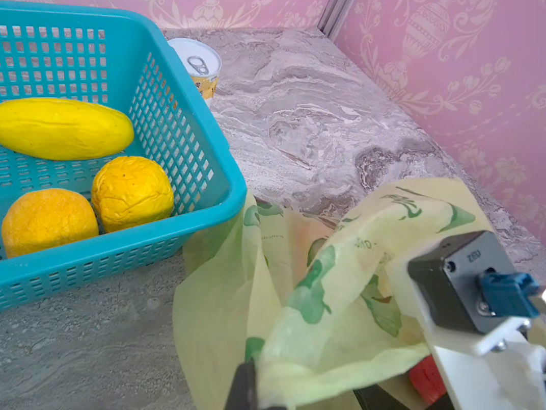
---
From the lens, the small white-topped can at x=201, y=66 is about 16.5 in away.
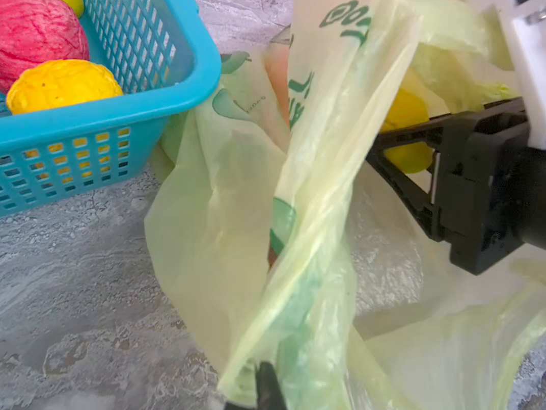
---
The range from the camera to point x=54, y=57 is 8.7 in.
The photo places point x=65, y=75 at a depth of 7.9 in.
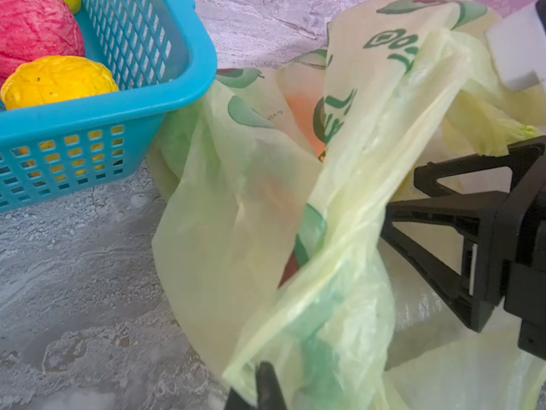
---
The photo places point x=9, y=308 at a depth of 7.3 in.
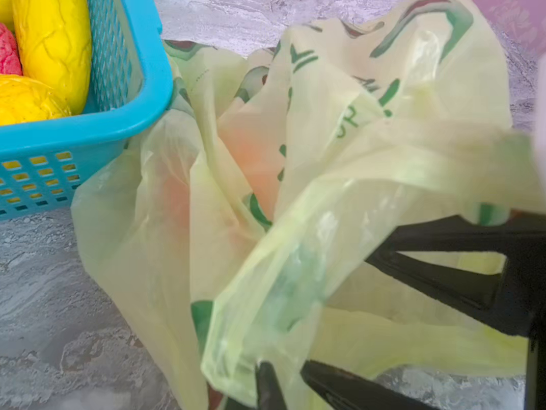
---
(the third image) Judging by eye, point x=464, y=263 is 7.3 in from the camera.
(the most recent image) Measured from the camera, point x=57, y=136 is 5.6 in away.
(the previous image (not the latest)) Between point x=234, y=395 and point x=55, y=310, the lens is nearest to point x=234, y=395.
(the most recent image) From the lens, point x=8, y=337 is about 7.2 in away.
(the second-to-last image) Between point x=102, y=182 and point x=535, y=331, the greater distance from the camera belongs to point x=102, y=182.
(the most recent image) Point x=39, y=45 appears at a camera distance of 8.3 in.
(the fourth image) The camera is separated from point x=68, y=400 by 7.0 in.
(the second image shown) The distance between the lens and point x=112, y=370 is 7.5 in.
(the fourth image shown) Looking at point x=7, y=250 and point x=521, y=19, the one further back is point x=521, y=19.
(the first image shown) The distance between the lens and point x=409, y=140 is 24.2 in.
